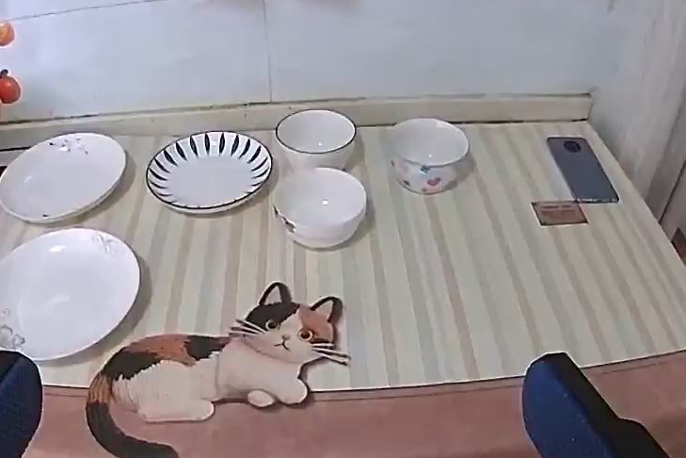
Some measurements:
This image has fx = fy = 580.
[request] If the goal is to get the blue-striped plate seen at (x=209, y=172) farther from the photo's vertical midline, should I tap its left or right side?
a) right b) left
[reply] a
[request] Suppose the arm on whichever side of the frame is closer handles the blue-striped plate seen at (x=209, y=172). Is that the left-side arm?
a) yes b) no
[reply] a
